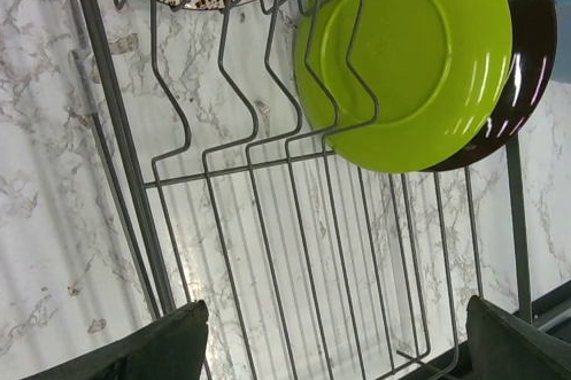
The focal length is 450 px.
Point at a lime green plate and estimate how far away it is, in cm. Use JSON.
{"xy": [432, 40], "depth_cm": 26.4}
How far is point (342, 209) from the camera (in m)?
0.369
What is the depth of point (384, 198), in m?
0.394
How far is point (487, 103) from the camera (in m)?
0.271
